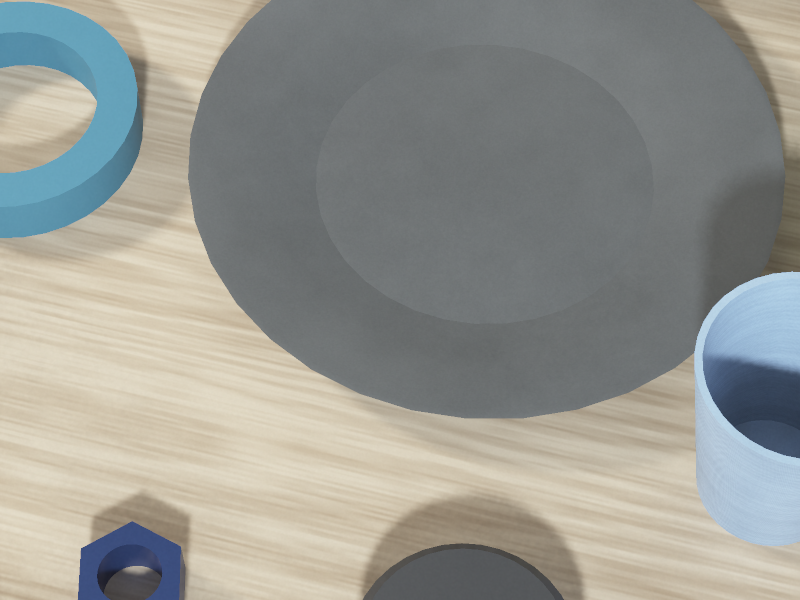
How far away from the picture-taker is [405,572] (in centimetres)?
78.3

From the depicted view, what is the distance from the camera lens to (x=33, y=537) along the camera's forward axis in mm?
829

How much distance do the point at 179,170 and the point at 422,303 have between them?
0.128 meters

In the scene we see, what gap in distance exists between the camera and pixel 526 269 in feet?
2.917

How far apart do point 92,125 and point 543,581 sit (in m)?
0.286

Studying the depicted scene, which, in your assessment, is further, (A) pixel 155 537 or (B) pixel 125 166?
(B) pixel 125 166

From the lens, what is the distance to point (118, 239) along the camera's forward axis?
0.901 meters

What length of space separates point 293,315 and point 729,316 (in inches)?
7.28

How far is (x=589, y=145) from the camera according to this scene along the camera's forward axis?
0.922 m

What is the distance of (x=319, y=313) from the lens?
0.867 meters

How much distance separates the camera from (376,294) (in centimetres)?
88.2

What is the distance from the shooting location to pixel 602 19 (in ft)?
3.112

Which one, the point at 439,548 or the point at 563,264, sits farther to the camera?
the point at 563,264

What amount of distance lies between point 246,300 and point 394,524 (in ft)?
0.367

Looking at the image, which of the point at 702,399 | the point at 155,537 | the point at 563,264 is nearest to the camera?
the point at 702,399

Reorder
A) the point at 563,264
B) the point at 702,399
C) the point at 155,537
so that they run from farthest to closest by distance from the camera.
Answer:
1. the point at 563,264
2. the point at 155,537
3. the point at 702,399

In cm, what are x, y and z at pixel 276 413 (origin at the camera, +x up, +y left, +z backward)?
(-4.7, 5.1, -85.8)

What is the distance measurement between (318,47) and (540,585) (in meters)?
0.286

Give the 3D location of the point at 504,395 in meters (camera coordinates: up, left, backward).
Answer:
(-0.038, -0.042, -0.841)

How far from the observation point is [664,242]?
892mm

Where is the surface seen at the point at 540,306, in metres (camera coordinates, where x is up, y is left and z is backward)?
(-0.003, -0.059, -0.880)

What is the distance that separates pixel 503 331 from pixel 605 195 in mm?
83
